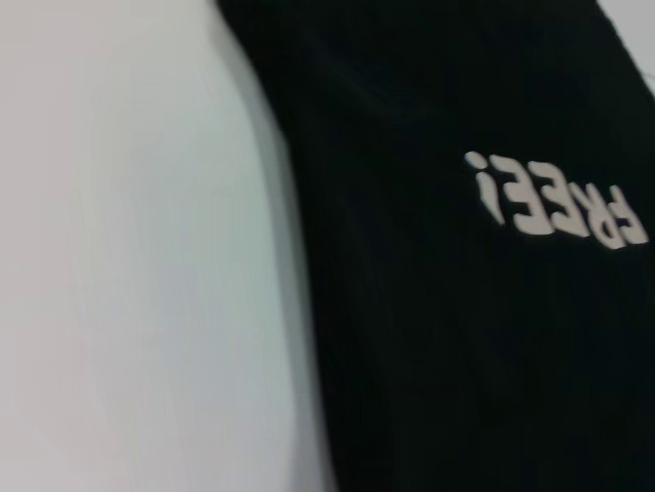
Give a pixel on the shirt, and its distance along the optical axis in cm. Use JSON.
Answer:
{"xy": [461, 328], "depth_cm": 27.1}

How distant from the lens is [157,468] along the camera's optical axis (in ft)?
0.578

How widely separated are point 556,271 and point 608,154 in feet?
0.582

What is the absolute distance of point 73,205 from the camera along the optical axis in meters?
0.202

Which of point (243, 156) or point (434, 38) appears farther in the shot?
point (434, 38)

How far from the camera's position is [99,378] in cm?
18.0

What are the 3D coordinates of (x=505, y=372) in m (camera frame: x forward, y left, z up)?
(0.275, -0.081, -0.054)

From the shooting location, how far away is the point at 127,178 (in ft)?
0.718

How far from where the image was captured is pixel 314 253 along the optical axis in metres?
0.249

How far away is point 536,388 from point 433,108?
0.167 m

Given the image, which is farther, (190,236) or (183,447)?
(190,236)

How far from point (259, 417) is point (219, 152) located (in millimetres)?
107

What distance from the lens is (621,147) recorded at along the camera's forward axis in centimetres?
49.7

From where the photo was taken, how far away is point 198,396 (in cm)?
19.4

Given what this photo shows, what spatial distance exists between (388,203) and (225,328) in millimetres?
108

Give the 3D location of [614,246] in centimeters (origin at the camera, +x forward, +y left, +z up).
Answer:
(40.4, -18.8, 0.2)

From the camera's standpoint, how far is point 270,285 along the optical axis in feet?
0.758

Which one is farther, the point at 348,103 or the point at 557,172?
the point at 557,172
